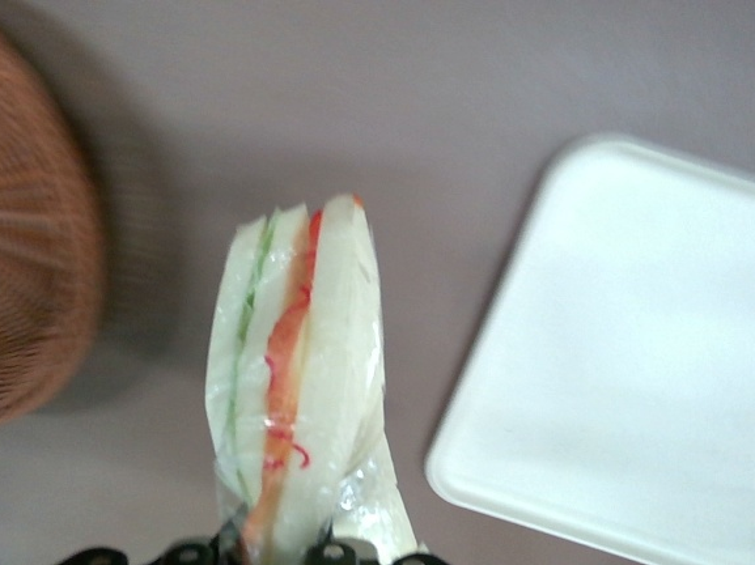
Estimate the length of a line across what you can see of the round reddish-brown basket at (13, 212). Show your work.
Real span ≈ 22.3 cm
Edge pixels: (15, 52), (15, 416)
Span in the image = 416 - 52 = 364 px
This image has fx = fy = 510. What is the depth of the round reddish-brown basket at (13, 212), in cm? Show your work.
Depth = focal length × real span / span in the image = 510 × 22.3 / 364 = 31.2 cm
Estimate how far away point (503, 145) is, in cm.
29.4
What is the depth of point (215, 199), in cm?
32.9
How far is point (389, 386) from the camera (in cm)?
36.0
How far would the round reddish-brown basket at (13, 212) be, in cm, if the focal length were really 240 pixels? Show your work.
Depth = focal length × real span / span in the image = 240 × 22.3 / 364 = 14.7 cm
